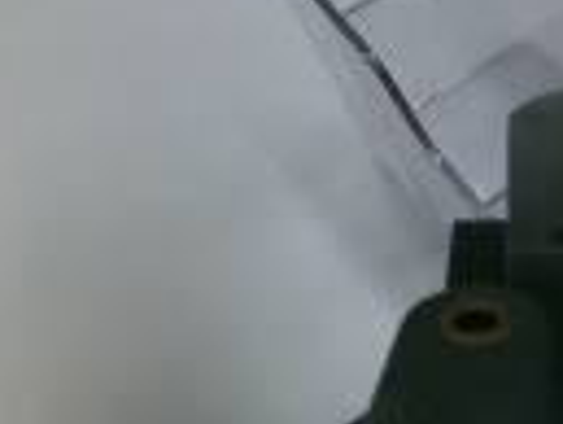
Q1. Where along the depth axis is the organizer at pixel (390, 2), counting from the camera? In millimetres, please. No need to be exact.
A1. 173

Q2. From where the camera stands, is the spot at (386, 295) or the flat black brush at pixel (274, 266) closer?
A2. Not found.

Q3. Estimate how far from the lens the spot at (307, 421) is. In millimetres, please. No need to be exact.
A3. 241

